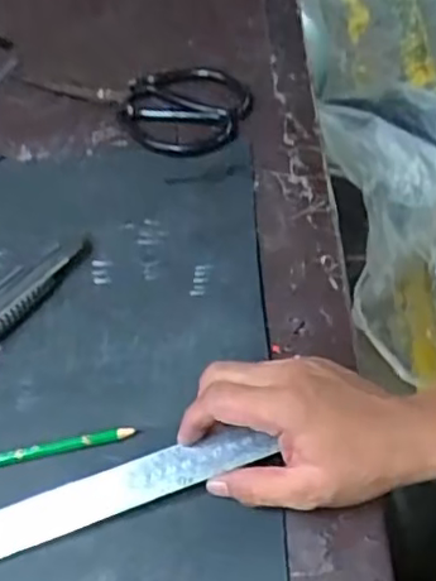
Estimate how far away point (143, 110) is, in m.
0.645
